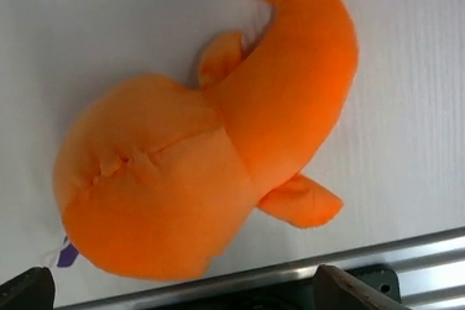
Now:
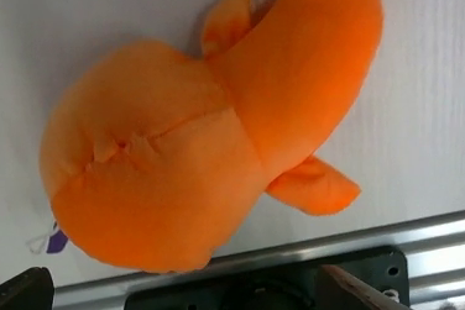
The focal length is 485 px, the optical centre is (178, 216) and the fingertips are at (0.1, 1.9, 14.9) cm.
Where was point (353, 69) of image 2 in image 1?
[331, 95]
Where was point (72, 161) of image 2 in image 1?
[81, 175]
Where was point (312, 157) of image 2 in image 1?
[298, 175]
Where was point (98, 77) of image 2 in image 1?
[105, 103]
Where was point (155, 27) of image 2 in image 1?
[158, 64]
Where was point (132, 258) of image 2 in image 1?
[135, 267]
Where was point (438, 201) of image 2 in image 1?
[425, 221]
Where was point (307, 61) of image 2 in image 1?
[289, 88]
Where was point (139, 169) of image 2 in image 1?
[140, 182]
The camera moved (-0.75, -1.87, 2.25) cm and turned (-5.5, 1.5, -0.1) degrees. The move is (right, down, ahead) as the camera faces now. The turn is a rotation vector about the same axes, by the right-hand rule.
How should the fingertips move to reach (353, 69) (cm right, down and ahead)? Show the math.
Same point in image 1: (331, 95)
Lens distortion: small
Corrected for the turn = (331, 95) rotated by (5.5, -1.5, 0.1) degrees = (322, 46)
Disparity in x = 322 - 353 = -31 px
Pixels from centre = 322 - 178 = 144 px
Depth = (focal length × move right - pixels from centre × move ahead) / disparity = (485 × (-0.75) - 144 × 2.25) / (-31) = (-363.75 - 324) / (-31) = -687.75 / (-31) = 22.2 cm
Right of the camera = (x - centre x) × depth / focal length = (353 - 178) × 22.2 / 485 = 8.0 cm
Down from the camera = (y - centre y) × depth / focal length = (69 - 216) × 22.2 / 485 = -6.7 cm
Offset = (right, down, depth) - fingertips = (8.0, -6.7, 22.2) - (0.1, 1.9, 14.9) = (7.9, -8.6, 7.3) cm
Between the fingers? no
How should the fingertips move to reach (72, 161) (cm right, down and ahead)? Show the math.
Same point in image 1: (81, 175)
Lens distortion: small
Corrected for the turn = (81, 175) rotated by (5.5, -1.5, 0.1) degrees = (66, 127)
Disparity in y = 127 - 161 = -34 px
Pixels from centre = 127 - 216 = -89 px
Depth = (focal length × move down - pixels from centre × move ahead) / disparity = (485 × (-1.87) - (-89) × 2.25) / (-34) = (-906.95 - (-200.25)) / (-34) = -706.7 / (-34) = 20.8 cm
Right of the camera = (x - centre x) × depth / focal length = (72 - 178) × 20.8 / 485 = -4.5 cm
Down from the camera = (y - centre y) × depth / focal length = (161 - 216) × 20.8 / 485 = -2.4 cm
Offset = (right, down, depth) - fingertips = (-4.5, -2.4, 20.8) - (0.1, 1.9, 14.9) = (-4.6, -4.3, 5.9) cm
Between the fingers? no
